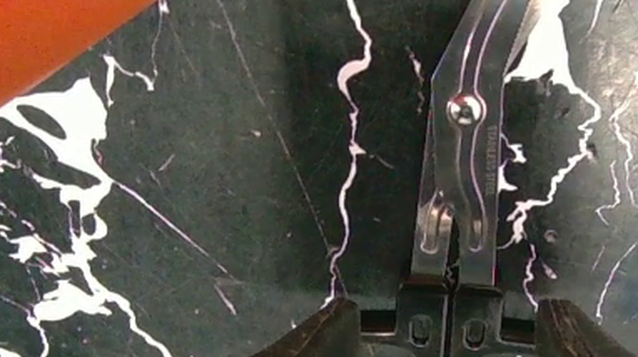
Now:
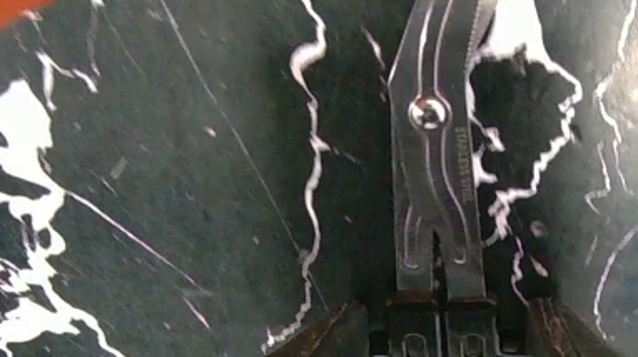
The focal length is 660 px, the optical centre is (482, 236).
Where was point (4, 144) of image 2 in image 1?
[61, 135]
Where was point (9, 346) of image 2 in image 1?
[42, 324]
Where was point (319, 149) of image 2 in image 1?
[356, 154]
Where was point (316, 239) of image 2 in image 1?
[345, 236]
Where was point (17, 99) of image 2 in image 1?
[79, 95]
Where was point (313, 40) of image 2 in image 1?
[360, 56]
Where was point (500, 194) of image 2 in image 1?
[519, 203]
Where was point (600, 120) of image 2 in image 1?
[614, 141]
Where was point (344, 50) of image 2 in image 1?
[388, 66]
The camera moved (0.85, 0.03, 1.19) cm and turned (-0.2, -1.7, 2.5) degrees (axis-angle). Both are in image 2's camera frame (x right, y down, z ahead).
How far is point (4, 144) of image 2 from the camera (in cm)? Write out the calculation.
Same point in image 1: (61, 135)
Lens distortion: too large to triangulate
Depth by eye ≈ 12.7 cm
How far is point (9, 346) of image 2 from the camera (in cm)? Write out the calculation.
Same point in image 1: (42, 324)
Lens distortion: too large to triangulate
Depth by eye ≈ 15.7 cm
